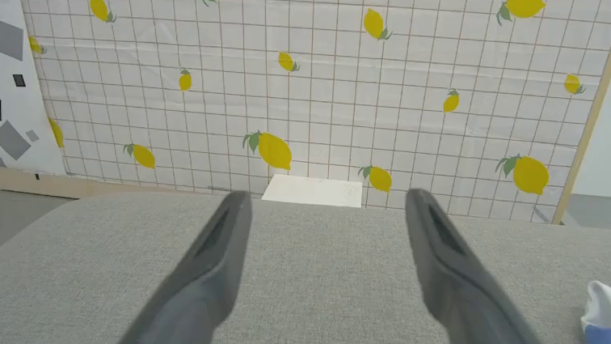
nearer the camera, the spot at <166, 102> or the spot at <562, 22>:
The spot at <562, 22>
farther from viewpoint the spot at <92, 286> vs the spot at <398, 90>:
The spot at <398, 90>
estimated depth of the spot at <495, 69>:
81 cm
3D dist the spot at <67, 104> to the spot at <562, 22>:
113 cm
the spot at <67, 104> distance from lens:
99 cm
